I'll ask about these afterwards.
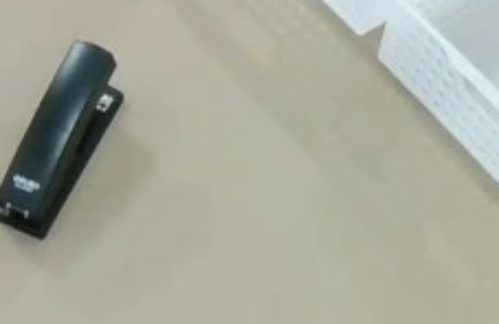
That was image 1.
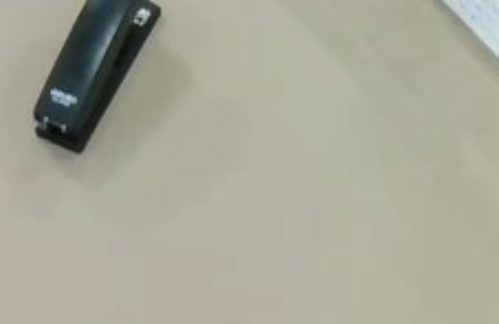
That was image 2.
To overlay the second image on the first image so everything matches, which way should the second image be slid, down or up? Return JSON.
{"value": "down"}

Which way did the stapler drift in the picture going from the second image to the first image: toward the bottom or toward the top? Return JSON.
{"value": "toward the bottom"}

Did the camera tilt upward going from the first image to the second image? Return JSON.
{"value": "no"}

